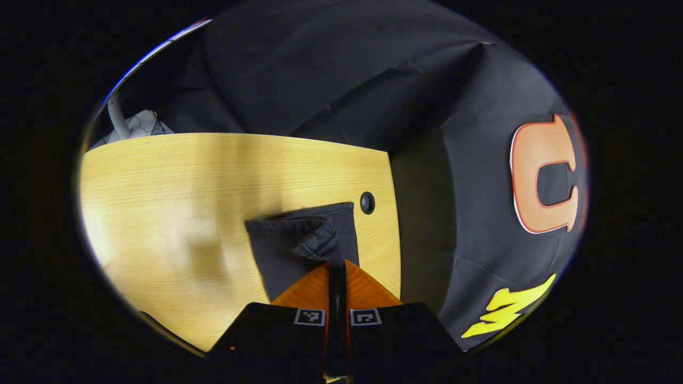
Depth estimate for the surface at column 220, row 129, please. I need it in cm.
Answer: 55.5 cm
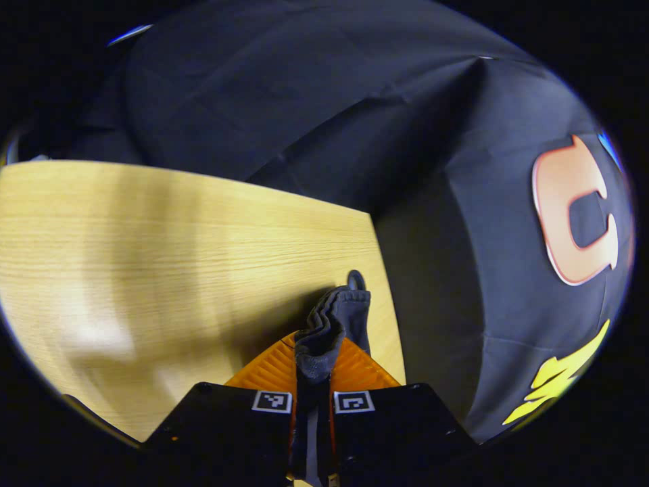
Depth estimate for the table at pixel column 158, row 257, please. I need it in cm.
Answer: 10.5 cm
